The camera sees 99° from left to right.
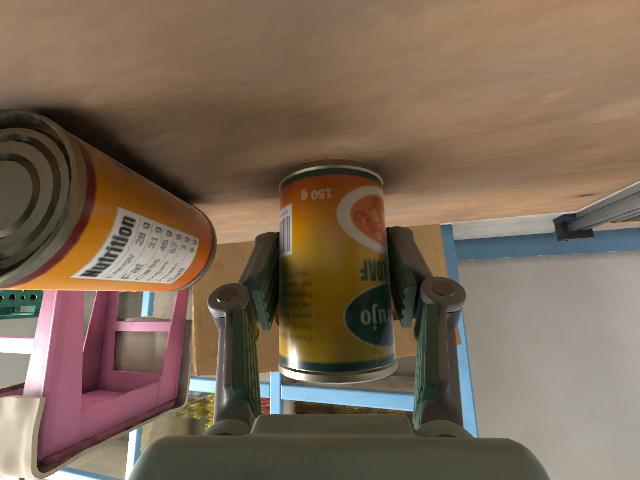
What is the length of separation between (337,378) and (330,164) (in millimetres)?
83

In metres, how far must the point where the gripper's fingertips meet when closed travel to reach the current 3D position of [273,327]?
0.342

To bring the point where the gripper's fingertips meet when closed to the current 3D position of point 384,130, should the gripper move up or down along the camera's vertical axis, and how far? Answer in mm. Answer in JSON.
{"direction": "up", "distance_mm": 50}

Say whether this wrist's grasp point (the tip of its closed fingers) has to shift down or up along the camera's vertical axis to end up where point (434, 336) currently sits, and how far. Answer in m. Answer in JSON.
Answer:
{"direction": "down", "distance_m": 0.017}

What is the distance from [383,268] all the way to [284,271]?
0.043 meters

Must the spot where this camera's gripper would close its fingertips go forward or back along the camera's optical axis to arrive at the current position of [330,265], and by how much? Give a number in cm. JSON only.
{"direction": "back", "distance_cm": 2.8}

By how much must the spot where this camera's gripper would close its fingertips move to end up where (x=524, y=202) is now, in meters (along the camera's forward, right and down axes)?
(0.045, 0.129, -0.036)

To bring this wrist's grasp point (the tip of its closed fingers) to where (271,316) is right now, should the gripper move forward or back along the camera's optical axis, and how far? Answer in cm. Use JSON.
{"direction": "back", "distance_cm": 1.8}

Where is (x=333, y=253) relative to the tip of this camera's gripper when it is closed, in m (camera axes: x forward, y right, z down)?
(-0.028, -0.001, -0.006)

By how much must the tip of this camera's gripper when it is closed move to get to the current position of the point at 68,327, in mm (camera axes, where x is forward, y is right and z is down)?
(299, -406, 127)

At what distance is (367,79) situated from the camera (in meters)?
0.073

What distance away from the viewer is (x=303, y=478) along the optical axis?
0.044 metres

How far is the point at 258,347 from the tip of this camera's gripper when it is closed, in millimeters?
345

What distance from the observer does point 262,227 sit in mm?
228

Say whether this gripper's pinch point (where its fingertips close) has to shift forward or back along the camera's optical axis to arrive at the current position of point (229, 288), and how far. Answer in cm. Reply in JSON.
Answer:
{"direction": "back", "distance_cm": 3.1}

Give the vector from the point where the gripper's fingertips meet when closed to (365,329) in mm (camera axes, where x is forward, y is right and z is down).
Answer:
(-31, 11, 23)

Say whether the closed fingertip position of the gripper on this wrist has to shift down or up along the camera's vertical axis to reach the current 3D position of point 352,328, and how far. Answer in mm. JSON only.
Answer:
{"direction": "down", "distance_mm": 22}

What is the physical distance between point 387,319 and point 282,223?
62 mm

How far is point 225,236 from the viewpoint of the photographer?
0.848 ft

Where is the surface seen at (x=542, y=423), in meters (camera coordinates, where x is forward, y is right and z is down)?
(0.906, 0.736, 0.607)
